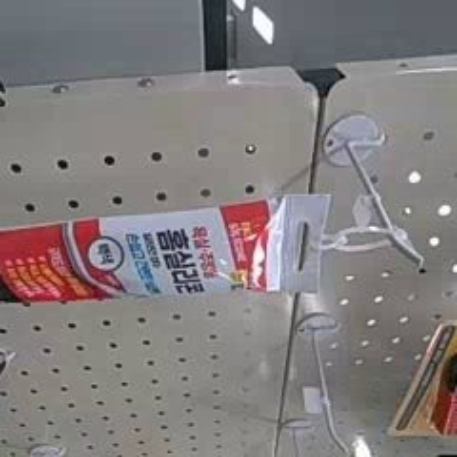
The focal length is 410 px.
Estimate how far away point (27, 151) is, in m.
0.248
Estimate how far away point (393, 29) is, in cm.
25.7
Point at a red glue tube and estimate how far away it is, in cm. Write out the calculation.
Pixel: (219, 250)
Edge pixels: (89, 220), (93, 300)
Apparent size = sqrt((93 - 89)^2 + (300 - 220)^2) = 80 px
Actual size ≈ 3.6 cm
Depth = focal length * actual size / apparent size = 410 * 3.6 / 80 = 18.4 cm
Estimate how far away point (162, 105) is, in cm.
23.6
